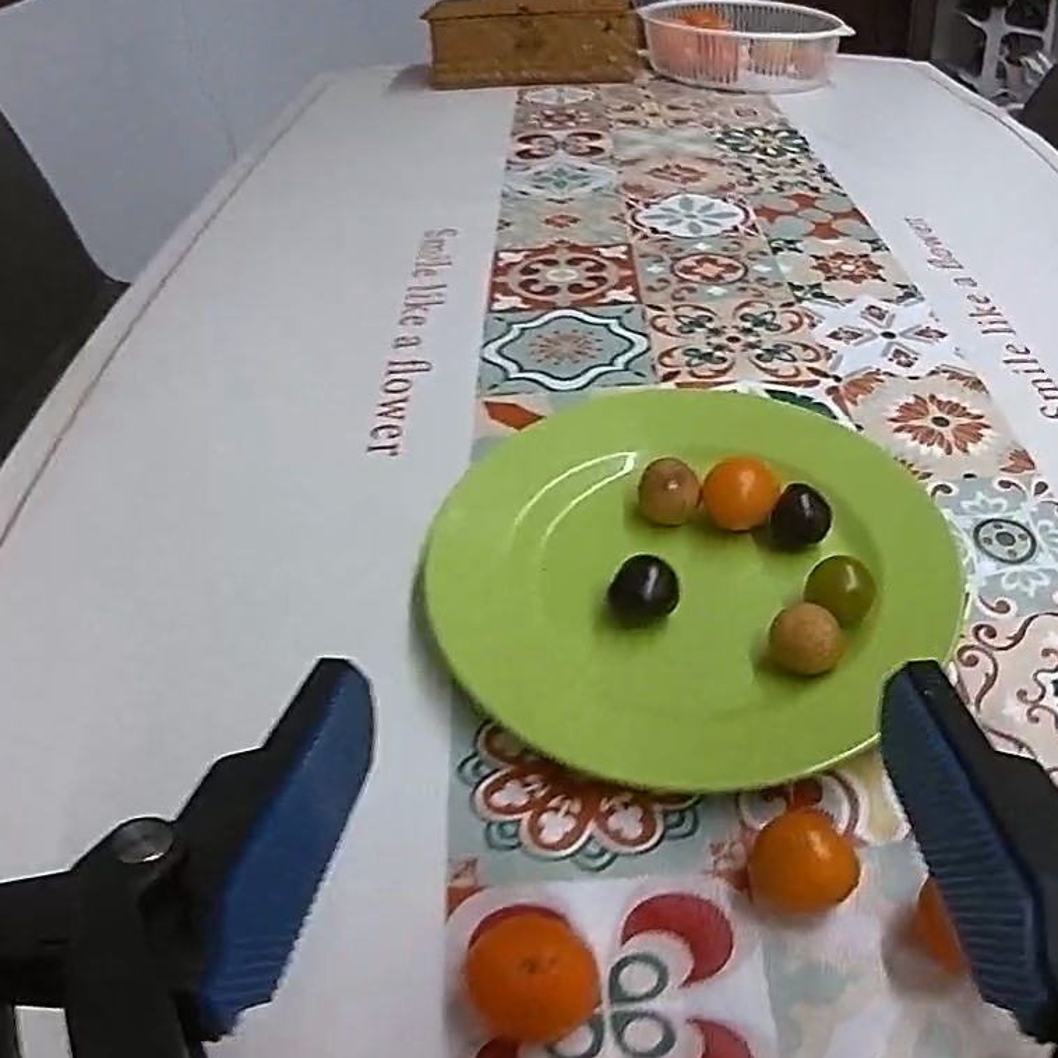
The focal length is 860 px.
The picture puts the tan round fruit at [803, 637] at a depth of 298 mm.
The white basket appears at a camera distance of 879 mm.
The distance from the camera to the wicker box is 922 mm.
